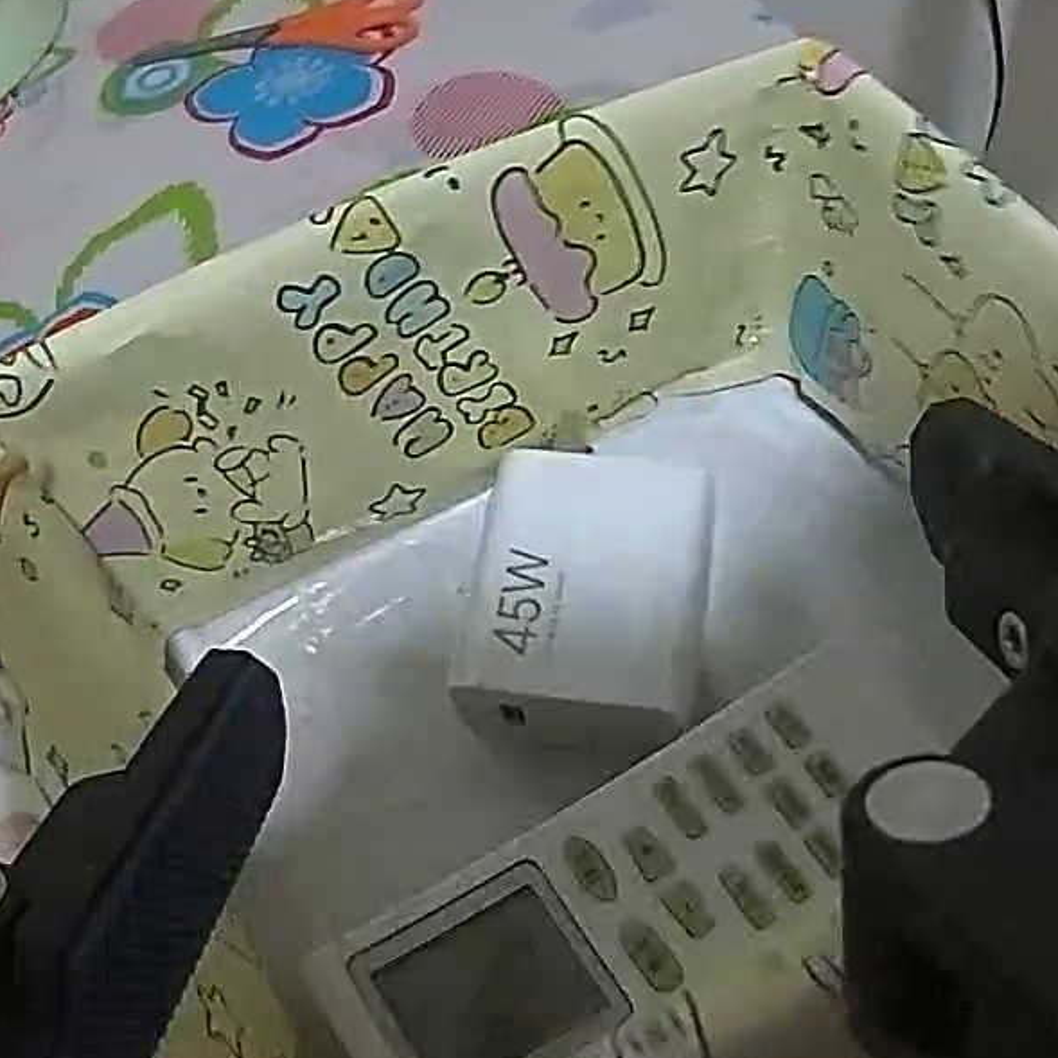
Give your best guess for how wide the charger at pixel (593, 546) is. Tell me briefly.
Width-wise, the charger at pixel (593, 546) comes in at 4.6 cm.
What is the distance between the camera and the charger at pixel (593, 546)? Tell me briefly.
The camera sees the charger at pixel (593, 546) at a depth of 22.0 cm.
